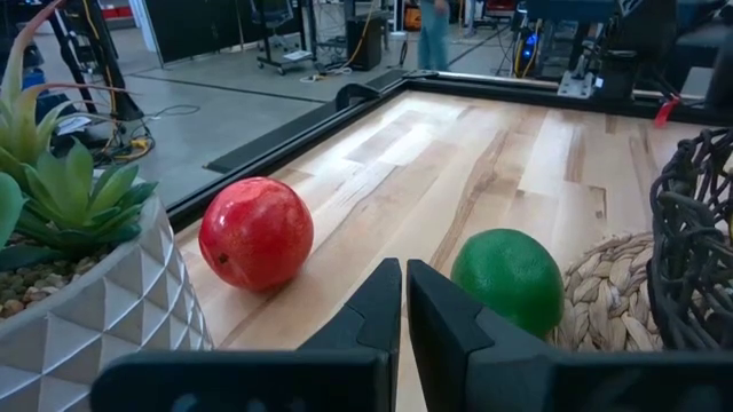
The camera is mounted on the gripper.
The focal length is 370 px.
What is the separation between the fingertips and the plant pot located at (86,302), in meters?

0.120 meters.

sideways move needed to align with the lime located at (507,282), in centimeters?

Right 6.7 centimeters.

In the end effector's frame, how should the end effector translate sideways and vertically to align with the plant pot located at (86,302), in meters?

Left 0.116 meters / down 0.024 meters.

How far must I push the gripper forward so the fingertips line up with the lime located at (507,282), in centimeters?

8.6 centimeters.

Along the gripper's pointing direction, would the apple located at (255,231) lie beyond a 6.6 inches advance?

No.

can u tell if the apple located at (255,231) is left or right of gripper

Left.

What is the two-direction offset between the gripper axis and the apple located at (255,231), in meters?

Left 0.087 meters / down 0.042 meters.

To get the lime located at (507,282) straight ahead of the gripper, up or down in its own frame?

Down.

